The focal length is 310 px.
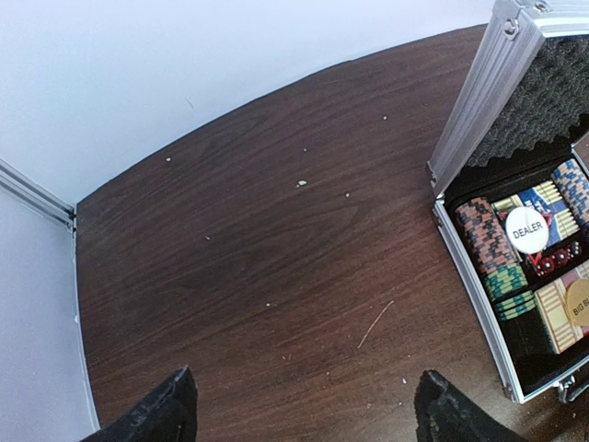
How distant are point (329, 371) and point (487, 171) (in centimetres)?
24.6

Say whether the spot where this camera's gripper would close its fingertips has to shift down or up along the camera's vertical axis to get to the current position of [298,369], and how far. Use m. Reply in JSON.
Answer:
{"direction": "down", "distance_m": 0.079}

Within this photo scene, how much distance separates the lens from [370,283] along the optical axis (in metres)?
0.294

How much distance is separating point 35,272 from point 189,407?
17.07 inches

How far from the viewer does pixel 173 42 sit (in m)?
0.318

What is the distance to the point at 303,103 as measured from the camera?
407mm

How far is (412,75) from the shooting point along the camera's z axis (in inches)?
15.38

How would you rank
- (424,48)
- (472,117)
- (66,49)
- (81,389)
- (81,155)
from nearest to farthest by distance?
(472,117)
(66,49)
(81,389)
(81,155)
(424,48)

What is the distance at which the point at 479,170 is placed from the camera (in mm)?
267

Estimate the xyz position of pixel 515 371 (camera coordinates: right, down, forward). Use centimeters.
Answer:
(19.6, 13.0, 21.8)

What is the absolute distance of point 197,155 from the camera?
1.347ft

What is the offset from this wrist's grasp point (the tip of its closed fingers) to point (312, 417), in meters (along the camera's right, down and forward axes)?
(0.008, 0.122, 0.161)

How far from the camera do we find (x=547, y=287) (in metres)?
0.226

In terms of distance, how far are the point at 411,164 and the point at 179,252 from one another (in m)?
0.292

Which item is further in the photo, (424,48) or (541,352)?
(424,48)

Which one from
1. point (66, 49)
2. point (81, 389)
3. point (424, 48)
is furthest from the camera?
point (424, 48)

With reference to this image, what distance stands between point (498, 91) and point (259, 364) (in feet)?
0.966

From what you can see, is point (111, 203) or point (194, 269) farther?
point (111, 203)

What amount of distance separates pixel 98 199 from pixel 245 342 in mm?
345

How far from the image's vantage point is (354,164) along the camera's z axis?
0.350 metres

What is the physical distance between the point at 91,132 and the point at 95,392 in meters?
0.361

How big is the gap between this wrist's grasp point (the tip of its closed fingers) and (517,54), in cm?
16.3

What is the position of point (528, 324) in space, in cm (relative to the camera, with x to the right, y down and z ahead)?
(21.4, 8.9, 23.0)

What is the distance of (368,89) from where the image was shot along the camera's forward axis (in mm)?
395

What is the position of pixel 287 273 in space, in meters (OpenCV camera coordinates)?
(-0.015, 0.044, 0.316)

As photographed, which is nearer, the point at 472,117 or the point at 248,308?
the point at 472,117

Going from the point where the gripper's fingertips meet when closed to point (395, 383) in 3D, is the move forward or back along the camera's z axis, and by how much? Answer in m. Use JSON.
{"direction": "forward", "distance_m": 0.158}
